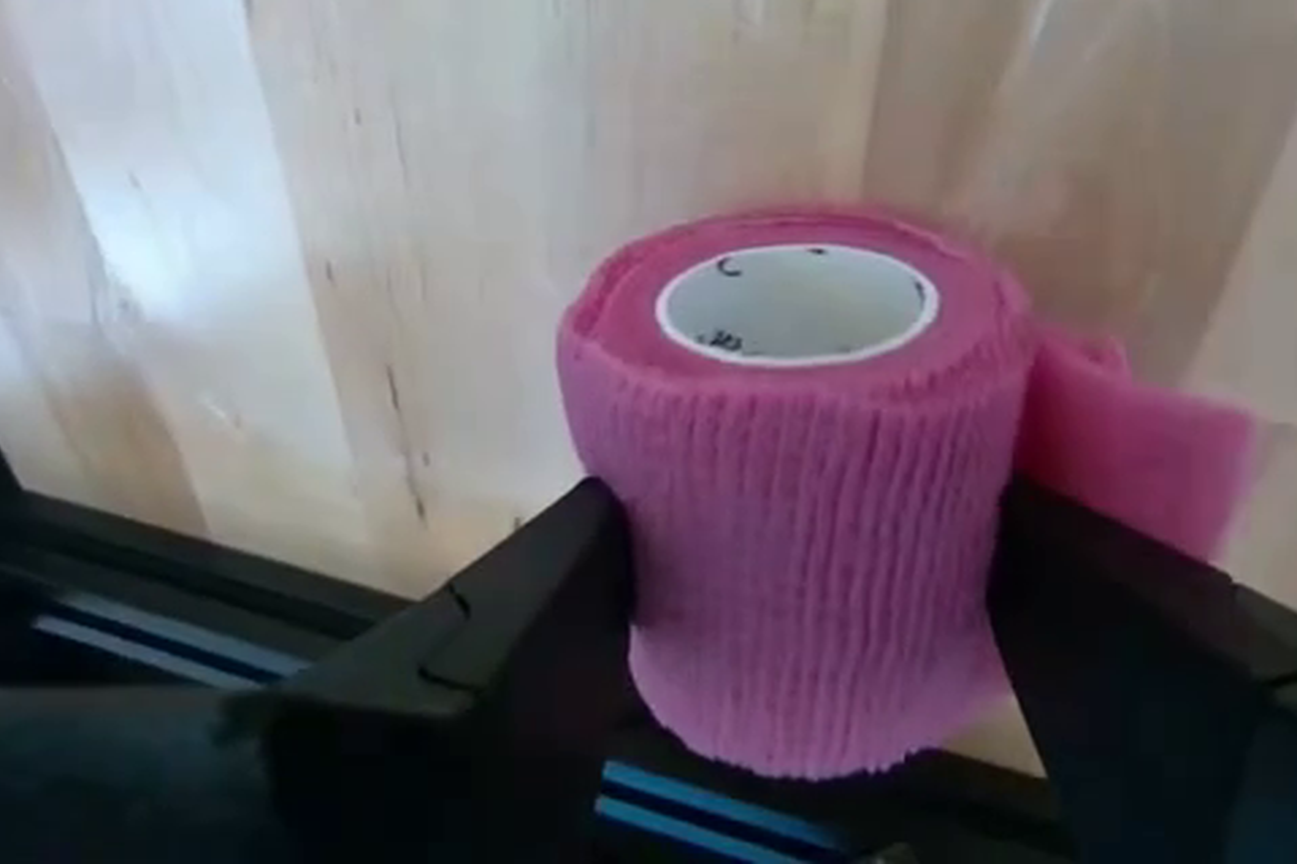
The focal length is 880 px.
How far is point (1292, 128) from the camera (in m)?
0.09
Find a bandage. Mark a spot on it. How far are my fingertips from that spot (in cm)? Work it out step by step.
Where the fingertips would meet: at (811, 523), depth ≈ 10.9 cm
Bandage: at (797, 526), depth ≈ 8.8 cm
Ahead = object depth - fingertip depth = 8.8 - 10.9 = -2.1 cm
Right of the fingertips ≈ -0.3 cm
Down from the fingertips ≈ -0.3 cm
Distance = √(ahead² + right² + down²) = √((-2.1)² + (-0.3)² + (-0.3)²) = 2.1 cm
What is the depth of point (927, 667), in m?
0.10
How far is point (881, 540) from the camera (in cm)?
8.8
